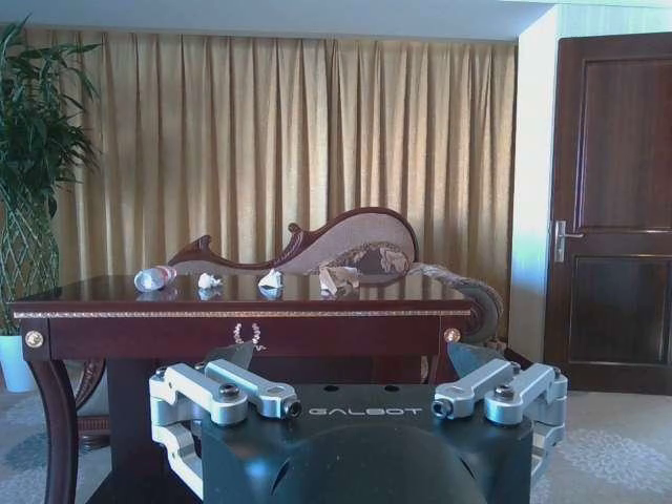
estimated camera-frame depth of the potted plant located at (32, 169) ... 2335 mm
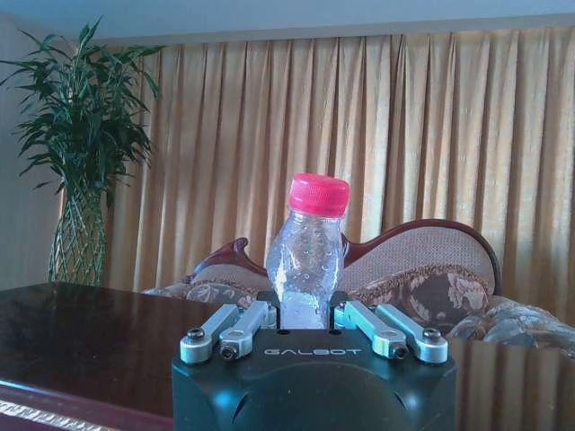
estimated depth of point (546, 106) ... 2227 mm
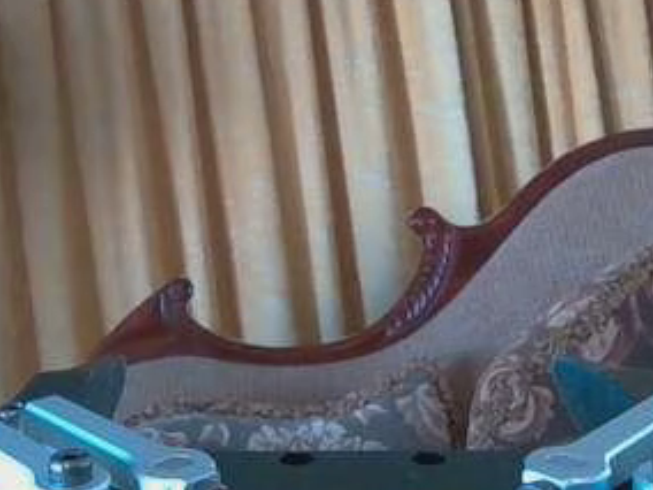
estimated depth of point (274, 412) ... 1789 mm
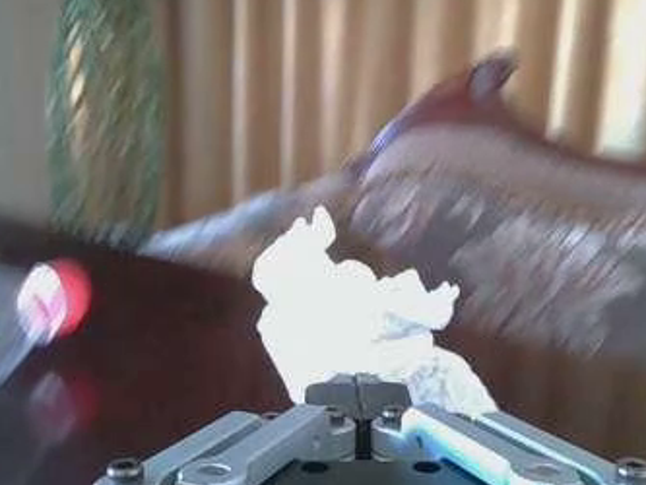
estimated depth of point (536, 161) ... 1553 mm
